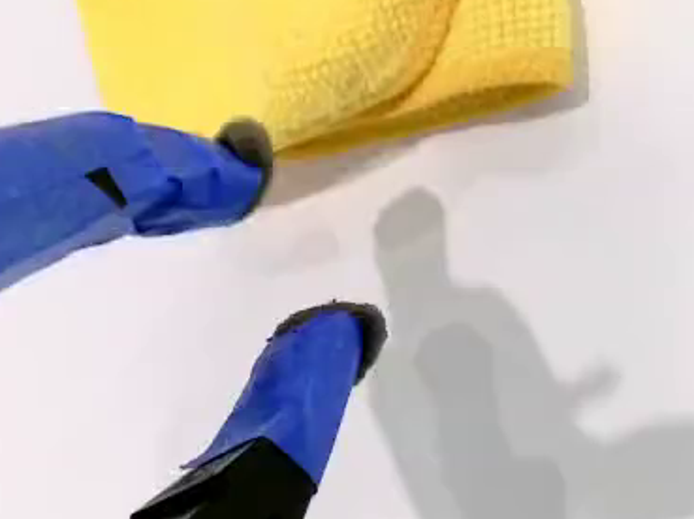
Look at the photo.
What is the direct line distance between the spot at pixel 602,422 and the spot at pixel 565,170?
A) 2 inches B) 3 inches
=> A
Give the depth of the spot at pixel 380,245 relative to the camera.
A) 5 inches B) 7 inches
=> B
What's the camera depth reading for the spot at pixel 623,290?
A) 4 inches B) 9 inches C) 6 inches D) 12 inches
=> C
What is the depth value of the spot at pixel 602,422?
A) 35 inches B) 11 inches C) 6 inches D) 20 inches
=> C
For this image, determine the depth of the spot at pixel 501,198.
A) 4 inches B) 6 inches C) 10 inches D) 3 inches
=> B
